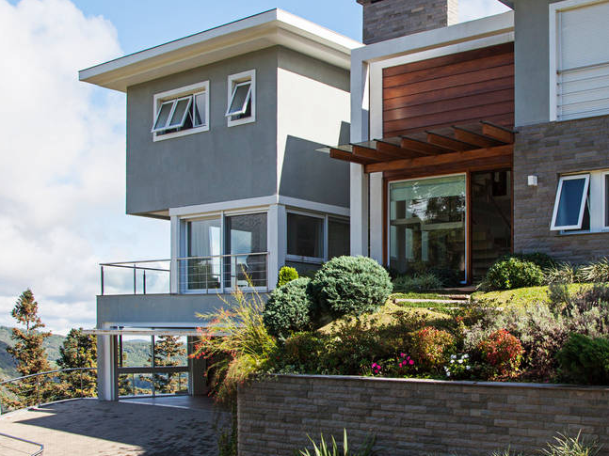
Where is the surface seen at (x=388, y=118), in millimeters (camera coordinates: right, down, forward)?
(1736, -2266, 17856)

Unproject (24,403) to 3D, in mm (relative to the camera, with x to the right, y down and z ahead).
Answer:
(-10599, 6714, 34549)

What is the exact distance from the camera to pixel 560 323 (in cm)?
1029

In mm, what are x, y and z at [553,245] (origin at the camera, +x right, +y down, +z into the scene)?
(4251, 307, 14399)

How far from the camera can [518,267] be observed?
13750mm

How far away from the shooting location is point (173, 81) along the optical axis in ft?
67.5

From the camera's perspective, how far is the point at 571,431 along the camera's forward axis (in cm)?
871

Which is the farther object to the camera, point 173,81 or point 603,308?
point 173,81

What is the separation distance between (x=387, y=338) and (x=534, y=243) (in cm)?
457

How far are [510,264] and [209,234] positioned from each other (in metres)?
8.16

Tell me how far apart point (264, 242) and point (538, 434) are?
10.4 m

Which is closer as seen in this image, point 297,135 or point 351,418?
point 351,418

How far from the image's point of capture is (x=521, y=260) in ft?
46.3

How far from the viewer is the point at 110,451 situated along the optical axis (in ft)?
49.4

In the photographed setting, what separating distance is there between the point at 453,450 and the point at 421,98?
30.3 feet

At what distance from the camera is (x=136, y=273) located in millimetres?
19487

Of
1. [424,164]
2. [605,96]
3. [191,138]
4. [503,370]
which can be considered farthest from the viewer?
[191,138]

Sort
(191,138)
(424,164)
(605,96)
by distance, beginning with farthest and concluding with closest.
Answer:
(191,138) > (424,164) > (605,96)

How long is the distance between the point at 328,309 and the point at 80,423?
689 cm

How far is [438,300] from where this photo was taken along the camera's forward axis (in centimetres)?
1431

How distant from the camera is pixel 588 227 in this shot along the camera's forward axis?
46.6 ft

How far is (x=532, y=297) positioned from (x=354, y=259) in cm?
301

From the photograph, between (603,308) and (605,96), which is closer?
(603,308)
